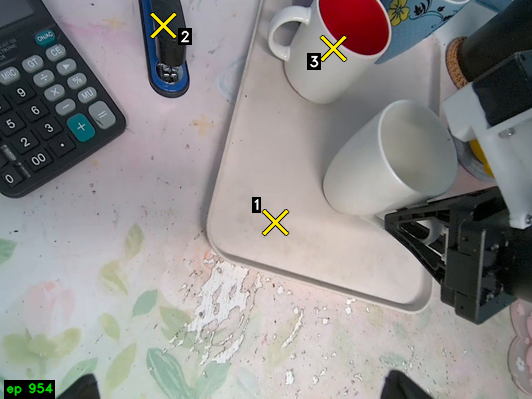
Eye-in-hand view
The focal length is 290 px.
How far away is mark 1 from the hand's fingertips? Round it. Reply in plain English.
My estimate: 9 in.
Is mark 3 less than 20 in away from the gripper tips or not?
Yes.
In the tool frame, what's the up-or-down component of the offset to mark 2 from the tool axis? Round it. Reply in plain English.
5 in up in the tool frame.
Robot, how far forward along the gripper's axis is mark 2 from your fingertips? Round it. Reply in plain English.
Mark 2: 9 in.
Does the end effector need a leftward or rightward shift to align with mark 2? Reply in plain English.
From what I can see, left.
